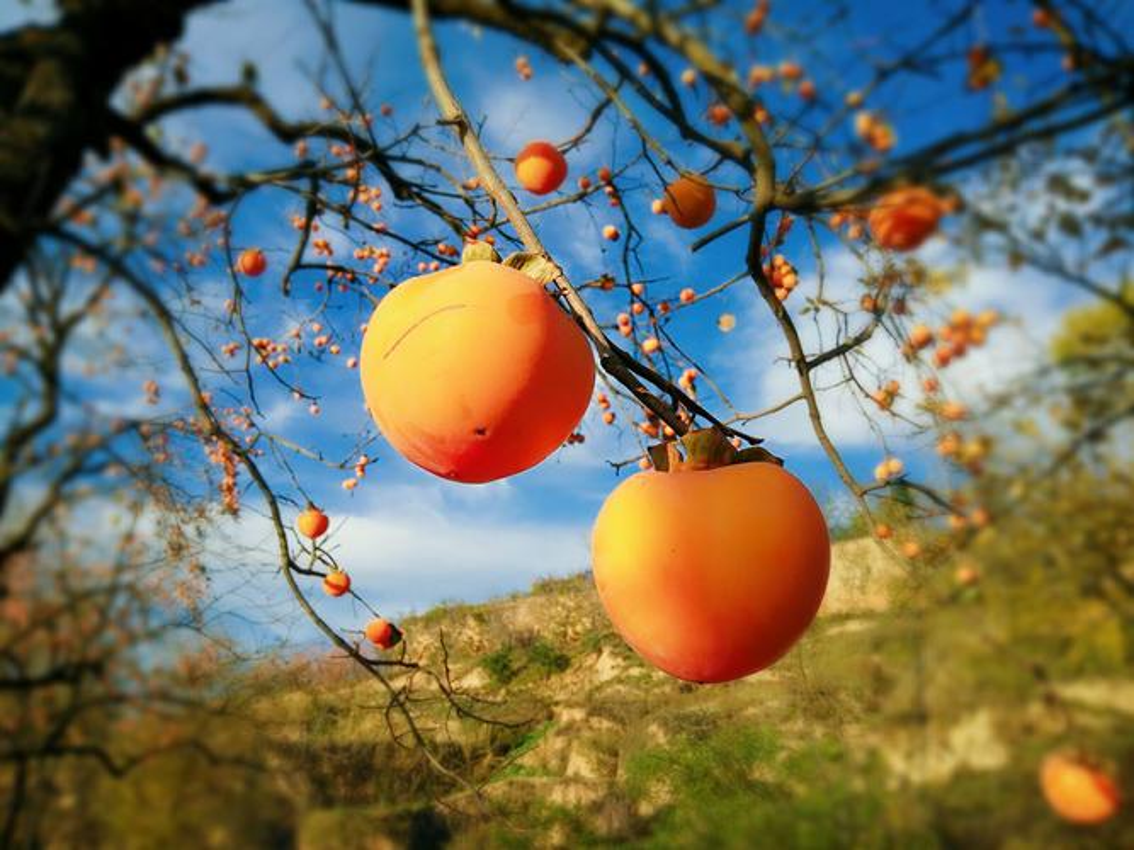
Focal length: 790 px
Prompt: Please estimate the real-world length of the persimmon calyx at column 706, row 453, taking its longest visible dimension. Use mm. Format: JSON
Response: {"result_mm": 40}

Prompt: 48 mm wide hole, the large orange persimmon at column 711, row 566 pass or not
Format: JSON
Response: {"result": false}

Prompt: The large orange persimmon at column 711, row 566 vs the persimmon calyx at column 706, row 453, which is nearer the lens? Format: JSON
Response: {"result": "large orange persimmon"}

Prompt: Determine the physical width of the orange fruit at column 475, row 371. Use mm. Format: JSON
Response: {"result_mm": 68}

